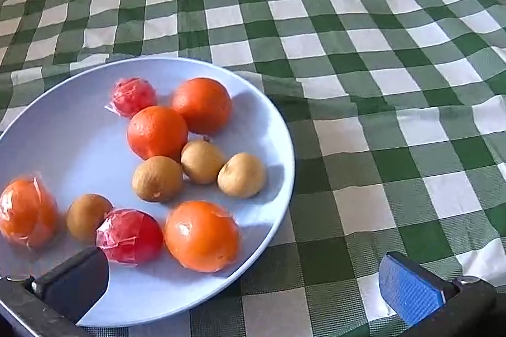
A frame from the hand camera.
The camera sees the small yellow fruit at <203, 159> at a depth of 24.3 cm.
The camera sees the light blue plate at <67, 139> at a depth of 28.5 cm.
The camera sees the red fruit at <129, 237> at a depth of 20.8 cm.
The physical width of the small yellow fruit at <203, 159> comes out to 2.5 cm.
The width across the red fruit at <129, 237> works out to 3.6 cm.
